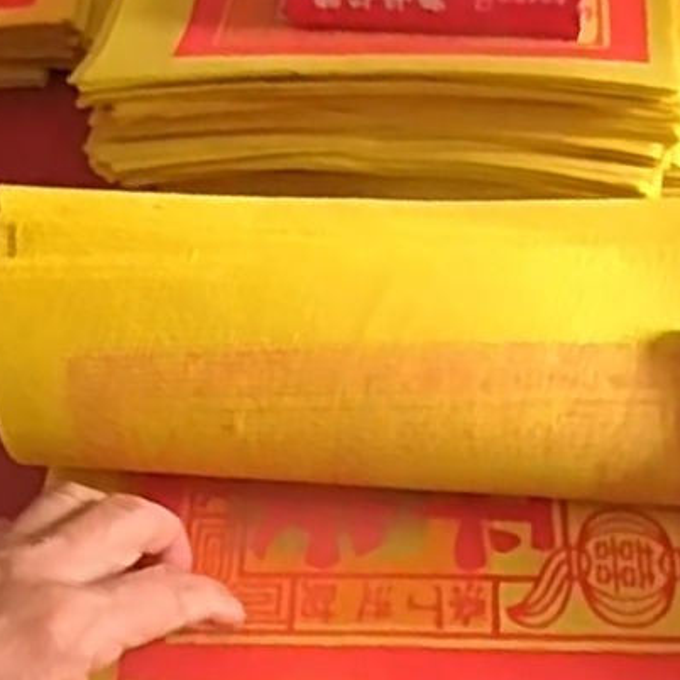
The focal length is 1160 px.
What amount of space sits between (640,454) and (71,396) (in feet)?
0.60

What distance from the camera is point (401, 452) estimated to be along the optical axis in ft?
1.24

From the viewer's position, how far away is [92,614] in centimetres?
31.3

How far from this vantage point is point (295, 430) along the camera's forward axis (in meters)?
0.38

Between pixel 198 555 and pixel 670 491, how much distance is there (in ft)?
0.53

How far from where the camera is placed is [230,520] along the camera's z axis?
1.339ft

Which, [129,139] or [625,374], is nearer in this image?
[625,374]

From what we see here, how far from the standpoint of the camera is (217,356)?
369mm

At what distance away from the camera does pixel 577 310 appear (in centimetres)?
38.4

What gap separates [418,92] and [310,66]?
0.05 m

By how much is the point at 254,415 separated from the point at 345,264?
0.06 meters

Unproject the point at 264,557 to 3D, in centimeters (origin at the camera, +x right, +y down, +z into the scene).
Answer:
(-2.6, 7.5, 39.4)

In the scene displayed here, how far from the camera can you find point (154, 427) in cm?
37.4

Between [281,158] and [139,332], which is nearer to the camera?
[139,332]

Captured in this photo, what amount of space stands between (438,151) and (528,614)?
0.24 meters

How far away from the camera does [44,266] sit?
36.4 centimetres

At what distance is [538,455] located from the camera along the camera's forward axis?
0.38 meters

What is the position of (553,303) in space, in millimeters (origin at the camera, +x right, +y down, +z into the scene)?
(69, -11, 383)

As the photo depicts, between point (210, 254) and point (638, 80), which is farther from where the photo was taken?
point (638, 80)

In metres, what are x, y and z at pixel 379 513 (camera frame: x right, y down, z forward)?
(0.014, 0.061, 0.402)

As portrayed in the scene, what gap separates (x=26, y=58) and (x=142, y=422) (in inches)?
14.03
